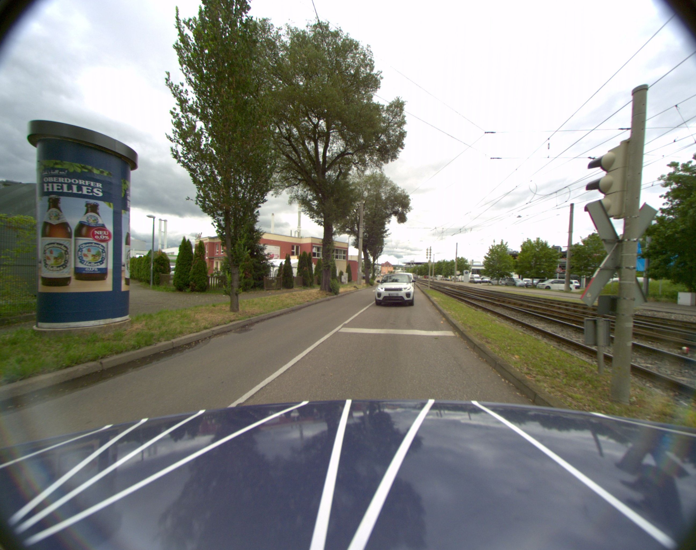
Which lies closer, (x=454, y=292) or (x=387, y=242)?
(x=454, y=292)

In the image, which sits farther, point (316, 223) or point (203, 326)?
point (316, 223)

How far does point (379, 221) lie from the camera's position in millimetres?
31283

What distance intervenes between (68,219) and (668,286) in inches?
1762

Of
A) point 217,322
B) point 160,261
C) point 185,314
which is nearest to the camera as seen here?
point 217,322

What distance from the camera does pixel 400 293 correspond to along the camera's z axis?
11727 mm

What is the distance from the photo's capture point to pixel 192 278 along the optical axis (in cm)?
1520

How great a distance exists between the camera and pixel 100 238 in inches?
198

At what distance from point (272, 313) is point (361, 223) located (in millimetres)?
22806

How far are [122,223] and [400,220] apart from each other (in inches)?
1297

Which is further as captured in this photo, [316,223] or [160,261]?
[160,261]

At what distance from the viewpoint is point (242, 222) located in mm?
8294

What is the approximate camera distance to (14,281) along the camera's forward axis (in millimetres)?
8052

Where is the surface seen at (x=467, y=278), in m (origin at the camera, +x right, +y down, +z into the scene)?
(33.93, 0.22, 70.35)

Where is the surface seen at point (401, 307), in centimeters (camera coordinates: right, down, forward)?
(256, 146, 1191)

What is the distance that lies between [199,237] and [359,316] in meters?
45.2

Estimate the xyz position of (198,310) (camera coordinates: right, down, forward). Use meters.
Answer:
(-5.63, 1.21, 9.12)

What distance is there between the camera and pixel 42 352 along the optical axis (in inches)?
173

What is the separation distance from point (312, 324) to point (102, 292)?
530cm

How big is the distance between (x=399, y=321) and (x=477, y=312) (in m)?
4.37

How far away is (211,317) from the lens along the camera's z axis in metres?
7.99

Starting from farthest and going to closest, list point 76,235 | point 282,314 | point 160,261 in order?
1. point 160,261
2. point 282,314
3. point 76,235

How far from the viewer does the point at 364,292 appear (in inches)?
885
